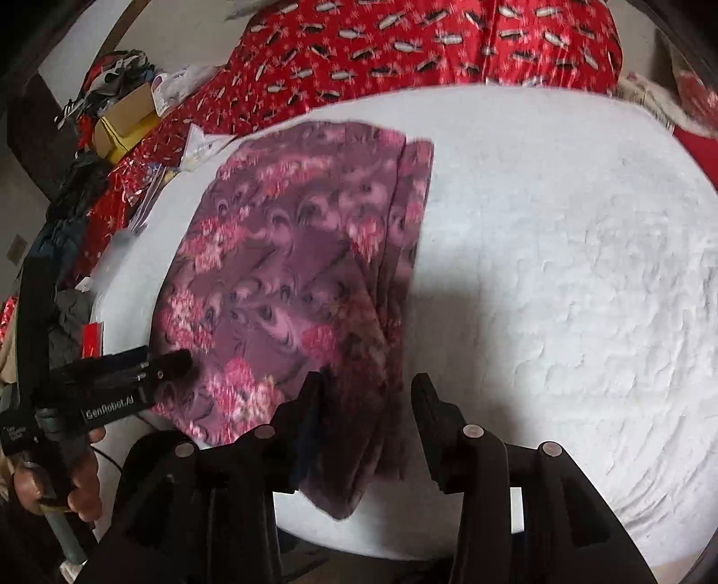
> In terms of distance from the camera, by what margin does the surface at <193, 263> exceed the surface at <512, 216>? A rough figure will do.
It's 3 cm farther away.
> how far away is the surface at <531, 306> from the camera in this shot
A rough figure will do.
13 cm.
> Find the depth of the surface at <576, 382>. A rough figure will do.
I'd say 10 cm.
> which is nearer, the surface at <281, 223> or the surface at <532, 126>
Should be the surface at <281, 223>.
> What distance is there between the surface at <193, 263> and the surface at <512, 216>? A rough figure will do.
Estimated: 24 cm.
